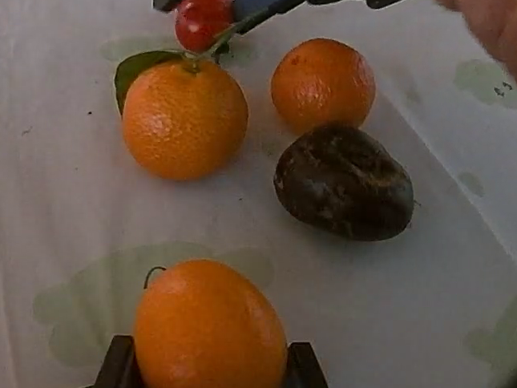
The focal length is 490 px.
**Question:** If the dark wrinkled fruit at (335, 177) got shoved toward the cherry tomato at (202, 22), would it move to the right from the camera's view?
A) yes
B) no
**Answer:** B

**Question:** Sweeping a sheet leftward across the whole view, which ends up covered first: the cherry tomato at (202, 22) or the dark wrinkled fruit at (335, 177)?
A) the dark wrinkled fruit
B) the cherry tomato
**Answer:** A

